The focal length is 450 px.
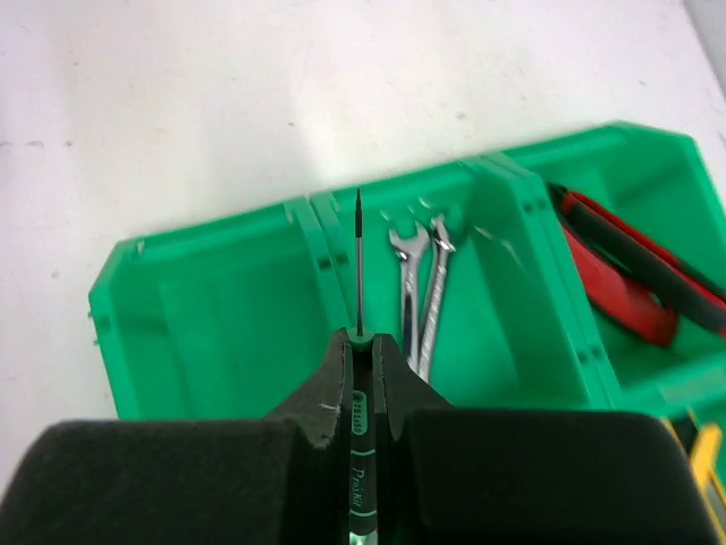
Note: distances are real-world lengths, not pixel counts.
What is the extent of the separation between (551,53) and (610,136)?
10.4 centimetres

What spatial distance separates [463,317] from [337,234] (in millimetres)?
124

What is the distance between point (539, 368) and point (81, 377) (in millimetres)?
289

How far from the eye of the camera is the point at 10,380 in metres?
0.274

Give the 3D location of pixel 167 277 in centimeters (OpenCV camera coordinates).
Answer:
(-12.9, 0.1, 28.4)

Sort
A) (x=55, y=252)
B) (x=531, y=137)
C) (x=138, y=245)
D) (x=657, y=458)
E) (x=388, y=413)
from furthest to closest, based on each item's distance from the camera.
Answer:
(x=531, y=137) → (x=55, y=252) → (x=138, y=245) → (x=388, y=413) → (x=657, y=458)

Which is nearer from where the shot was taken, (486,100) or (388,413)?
(388,413)

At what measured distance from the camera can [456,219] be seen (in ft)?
1.067

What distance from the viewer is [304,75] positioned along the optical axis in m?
0.336

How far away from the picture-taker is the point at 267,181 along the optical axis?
31.8 cm

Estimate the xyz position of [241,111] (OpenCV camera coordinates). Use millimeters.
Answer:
(-93, -120, 324)

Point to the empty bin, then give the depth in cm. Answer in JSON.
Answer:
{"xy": [214, 329], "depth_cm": 29.3}

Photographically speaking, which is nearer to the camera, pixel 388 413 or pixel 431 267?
pixel 388 413

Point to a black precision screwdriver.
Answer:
(359, 392)

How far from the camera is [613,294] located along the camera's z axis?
306mm

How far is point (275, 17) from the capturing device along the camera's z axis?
13.46 inches

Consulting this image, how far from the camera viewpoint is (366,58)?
13.60 inches

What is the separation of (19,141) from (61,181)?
40 mm

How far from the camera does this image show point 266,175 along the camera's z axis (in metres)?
0.318
